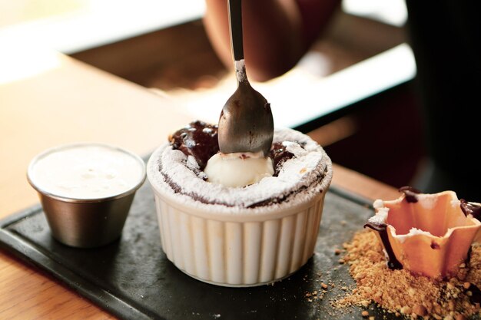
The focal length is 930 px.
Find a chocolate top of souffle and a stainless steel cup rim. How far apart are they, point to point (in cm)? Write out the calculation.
Chocolate top of souffle: pixel (272, 190), depth ≈ 45.6 cm
Stainless steel cup rim: pixel (79, 199), depth ≈ 47.9 cm
Difference in the image plane ≈ 9.8 cm
Depth difference = 47.9 - 45.6 = 2.3 cm
Straight-line distance = √(difference in the image plane² + depth difference²) = √(9.8² + 2.3²) = 10.1 cm
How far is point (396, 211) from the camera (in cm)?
48.0
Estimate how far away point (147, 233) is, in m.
0.518
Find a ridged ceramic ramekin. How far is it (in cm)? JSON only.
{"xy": [237, 234], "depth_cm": 45.8}
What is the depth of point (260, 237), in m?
0.462
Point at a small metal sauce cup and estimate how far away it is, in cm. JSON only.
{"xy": [85, 211], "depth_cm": 48.6}
